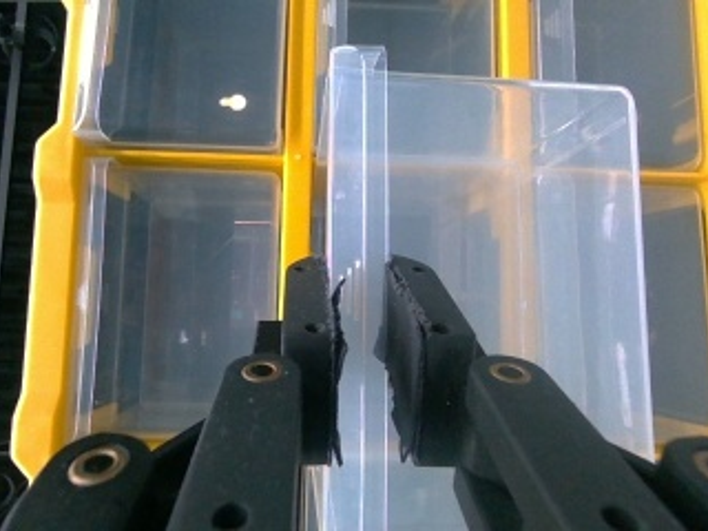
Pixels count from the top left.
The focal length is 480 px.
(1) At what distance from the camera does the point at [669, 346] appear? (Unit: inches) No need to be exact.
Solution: 9 inches
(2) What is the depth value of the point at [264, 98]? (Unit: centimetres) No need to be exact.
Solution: 20 centimetres
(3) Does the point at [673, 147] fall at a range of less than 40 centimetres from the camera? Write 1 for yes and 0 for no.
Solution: 1
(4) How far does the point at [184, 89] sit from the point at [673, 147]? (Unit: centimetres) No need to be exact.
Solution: 22 centimetres
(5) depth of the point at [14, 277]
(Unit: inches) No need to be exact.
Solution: 74 inches
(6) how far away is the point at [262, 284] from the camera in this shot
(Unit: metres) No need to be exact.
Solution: 0.20 metres
